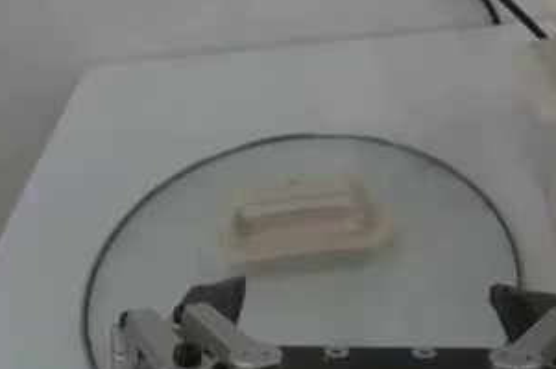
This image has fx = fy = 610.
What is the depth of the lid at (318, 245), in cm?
40.7
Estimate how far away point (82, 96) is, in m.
0.583
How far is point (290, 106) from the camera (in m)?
0.542
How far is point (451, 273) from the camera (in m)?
0.378
